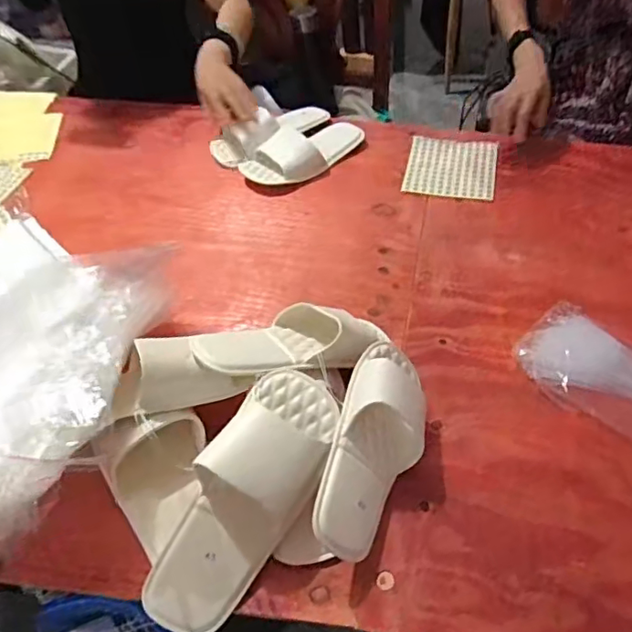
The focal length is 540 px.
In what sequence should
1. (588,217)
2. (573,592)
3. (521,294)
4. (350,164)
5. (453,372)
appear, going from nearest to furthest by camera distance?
(573,592) → (453,372) → (521,294) → (588,217) → (350,164)

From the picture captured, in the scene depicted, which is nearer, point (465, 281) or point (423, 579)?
point (423, 579)

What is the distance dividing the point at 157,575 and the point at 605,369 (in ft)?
1.846

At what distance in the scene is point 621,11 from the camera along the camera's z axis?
0.980 m

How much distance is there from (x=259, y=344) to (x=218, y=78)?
1.899 feet

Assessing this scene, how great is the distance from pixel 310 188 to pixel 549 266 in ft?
1.372

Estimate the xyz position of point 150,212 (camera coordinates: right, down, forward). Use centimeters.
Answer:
(-26.3, -16.1, 99.1)

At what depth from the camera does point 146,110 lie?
3.915ft

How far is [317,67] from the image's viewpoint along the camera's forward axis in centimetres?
126.0

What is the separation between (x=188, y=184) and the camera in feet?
3.355

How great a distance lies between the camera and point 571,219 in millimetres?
871

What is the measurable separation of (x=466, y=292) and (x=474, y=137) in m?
0.419

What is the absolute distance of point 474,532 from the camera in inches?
20.92

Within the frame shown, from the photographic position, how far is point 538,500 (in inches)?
21.39

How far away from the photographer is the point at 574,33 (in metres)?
1.049

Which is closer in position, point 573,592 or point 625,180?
point 573,592

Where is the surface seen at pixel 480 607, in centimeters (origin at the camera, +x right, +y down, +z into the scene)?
(16.1, 28.9, 48.2)

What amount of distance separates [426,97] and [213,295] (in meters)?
1.780

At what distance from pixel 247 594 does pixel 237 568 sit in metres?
0.028

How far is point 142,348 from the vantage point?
0.615 metres

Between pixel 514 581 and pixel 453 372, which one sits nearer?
pixel 514 581

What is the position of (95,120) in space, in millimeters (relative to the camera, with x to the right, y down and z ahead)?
(-401, -356, 1179)

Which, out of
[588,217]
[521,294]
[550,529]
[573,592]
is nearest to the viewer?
[573,592]
